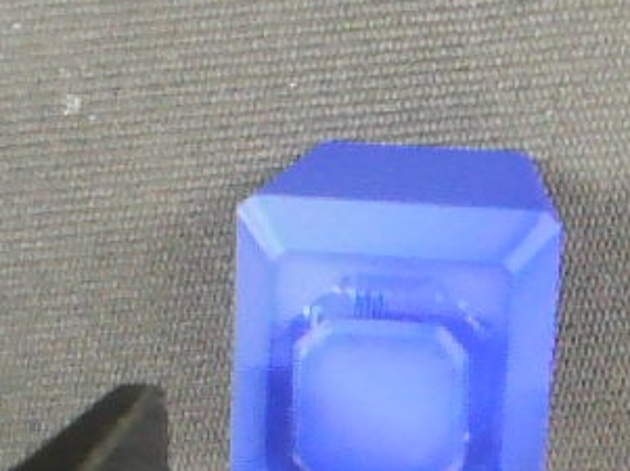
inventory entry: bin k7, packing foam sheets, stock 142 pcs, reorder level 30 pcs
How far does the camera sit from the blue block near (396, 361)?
about 13.8 cm
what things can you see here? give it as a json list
["blue object with a raised middle", "grey woven fabric surface", "dark gripper finger"]
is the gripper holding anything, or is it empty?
the visible gripper finger isn't touching anything.
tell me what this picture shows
a shiny blue angular object with a raised rounded-square centre sits on grey woven fabric, with a dark gripper finger poking in at the lower left.
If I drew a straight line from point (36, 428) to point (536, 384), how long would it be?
about 13.6 cm
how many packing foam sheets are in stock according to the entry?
142 pcs
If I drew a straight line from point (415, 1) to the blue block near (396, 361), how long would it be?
about 9.9 cm
